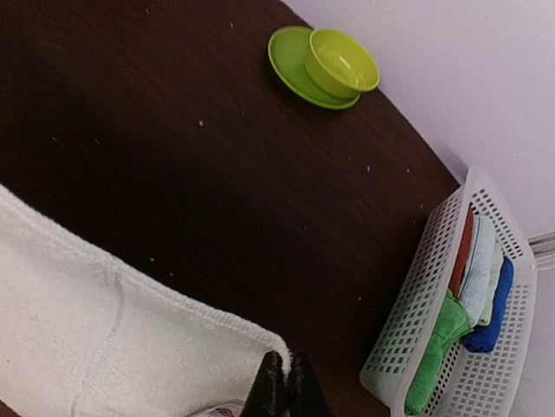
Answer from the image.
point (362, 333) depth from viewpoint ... 0.313 m
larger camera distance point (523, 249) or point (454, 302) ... Point (523, 249)
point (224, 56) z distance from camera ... 0.340 m
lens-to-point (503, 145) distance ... 0.380 m
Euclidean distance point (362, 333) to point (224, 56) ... 0.379 m
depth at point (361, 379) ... 0.285 m
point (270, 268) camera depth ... 0.290 m
